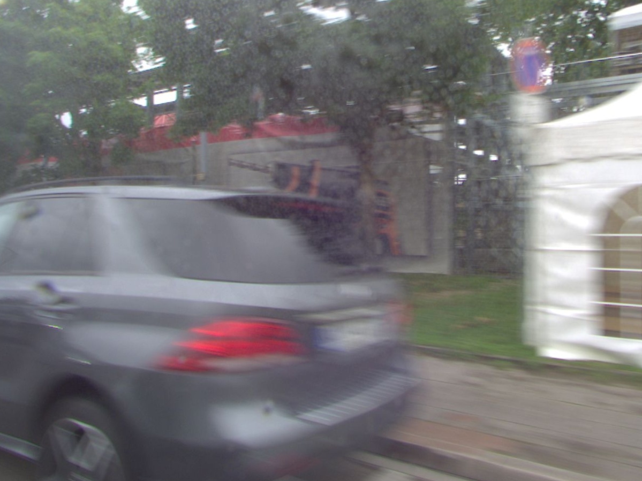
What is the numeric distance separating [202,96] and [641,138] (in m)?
6.43

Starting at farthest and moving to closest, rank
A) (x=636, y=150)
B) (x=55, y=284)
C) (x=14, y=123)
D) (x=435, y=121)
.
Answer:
1. (x=14, y=123)
2. (x=435, y=121)
3. (x=636, y=150)
4. (x=55, y=284)

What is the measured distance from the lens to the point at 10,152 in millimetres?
14358

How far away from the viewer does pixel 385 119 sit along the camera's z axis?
32.2 ft

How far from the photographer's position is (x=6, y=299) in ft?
9.59

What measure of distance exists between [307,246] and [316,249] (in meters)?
0.13

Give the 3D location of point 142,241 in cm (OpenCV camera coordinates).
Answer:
(-86, 0, 260)

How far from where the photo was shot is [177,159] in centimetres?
1607

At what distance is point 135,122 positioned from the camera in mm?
13222

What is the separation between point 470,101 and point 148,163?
11.4 meters

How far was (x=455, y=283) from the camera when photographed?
403 inches

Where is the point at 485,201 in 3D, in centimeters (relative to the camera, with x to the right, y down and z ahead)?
(424, -96, 1328)

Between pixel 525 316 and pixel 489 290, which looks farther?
pixel 489 290

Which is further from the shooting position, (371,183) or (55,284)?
(371,183)

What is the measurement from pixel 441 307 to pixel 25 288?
602 centimetres

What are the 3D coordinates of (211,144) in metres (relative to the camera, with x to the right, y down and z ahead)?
(-3.12, -2.67, 15.19)

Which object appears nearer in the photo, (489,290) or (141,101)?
(489,290)

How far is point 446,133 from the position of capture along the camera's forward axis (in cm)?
1112

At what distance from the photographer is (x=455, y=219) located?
36.3 feet

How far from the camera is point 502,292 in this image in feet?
29.7

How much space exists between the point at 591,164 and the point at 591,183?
0.18 m

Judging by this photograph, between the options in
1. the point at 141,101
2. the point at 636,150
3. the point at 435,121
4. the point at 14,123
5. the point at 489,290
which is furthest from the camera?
the point at 141,101

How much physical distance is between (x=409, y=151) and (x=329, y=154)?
220cm
